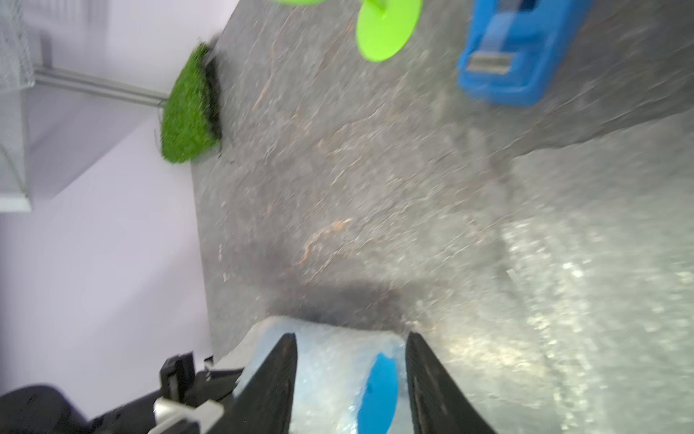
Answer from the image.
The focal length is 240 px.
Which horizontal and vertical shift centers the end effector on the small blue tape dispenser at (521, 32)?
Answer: The move is 10.0 centimeters to the right and 11.2 centimeters up.
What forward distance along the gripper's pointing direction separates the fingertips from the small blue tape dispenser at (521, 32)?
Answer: 10.9 centimeters in the pointing direction.
